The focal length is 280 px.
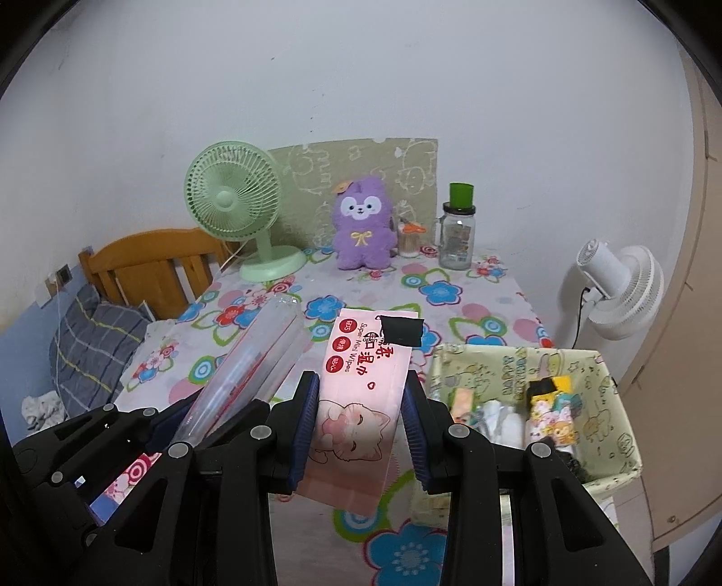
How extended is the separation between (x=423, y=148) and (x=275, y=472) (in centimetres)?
68.8

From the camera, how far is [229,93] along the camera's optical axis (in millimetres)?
505

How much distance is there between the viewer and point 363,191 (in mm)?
608

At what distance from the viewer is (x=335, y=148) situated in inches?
23.43

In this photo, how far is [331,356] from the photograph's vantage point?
12.4 centimetres

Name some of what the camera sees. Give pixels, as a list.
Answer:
- basket [600,405]
- white fan [618,293]

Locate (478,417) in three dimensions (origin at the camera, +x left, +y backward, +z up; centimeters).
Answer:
(-12.5, -25.6, -11.4)

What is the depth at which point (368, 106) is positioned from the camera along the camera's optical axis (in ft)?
1.73

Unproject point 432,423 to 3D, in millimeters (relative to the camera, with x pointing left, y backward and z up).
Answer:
(-24, -82, -37)

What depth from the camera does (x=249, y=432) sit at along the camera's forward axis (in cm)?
7.6

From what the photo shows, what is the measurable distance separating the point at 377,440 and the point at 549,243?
31.93 inches

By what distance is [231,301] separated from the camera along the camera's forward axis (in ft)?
1.80

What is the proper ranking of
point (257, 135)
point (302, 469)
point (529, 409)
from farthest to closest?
point (257, 135) → point (529, 409) → point (302, 469)

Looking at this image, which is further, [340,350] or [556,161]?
[556,161]

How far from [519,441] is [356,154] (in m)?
0.66

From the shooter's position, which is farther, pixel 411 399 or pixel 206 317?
pixel 206 317

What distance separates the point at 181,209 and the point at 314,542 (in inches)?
35.51

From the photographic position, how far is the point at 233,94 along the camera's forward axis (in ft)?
1.67
